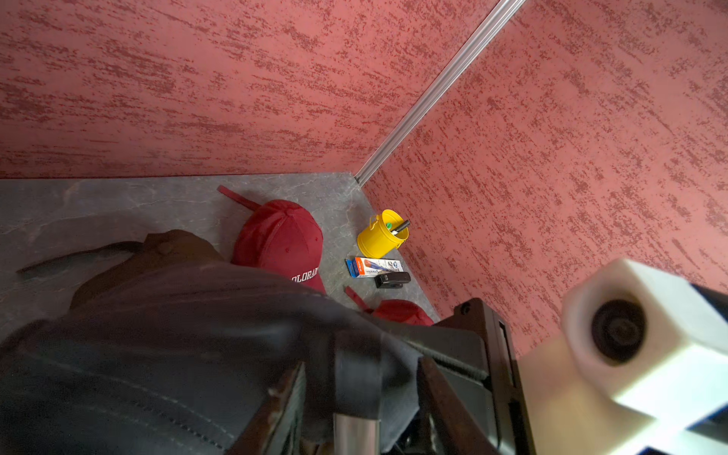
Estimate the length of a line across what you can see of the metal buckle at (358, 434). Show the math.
Physical size ~ 1.6 cm
Opposite edges: (333, 434), (379, 434)
Size in the image = 379 - 333 = 46 px
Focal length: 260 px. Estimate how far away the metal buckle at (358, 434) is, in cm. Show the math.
Distance from the camera = focal length * physical size / size in the image = 260 * 1.6 / 46 = 9.0 cm
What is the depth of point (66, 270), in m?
0.34
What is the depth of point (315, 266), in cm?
49.3
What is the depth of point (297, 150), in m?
0.65
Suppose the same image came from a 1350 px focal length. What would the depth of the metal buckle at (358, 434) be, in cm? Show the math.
Distance from the camera = focal length * physical size / size in the image = 1350 * 1.6 / 46 = 47.0 cm
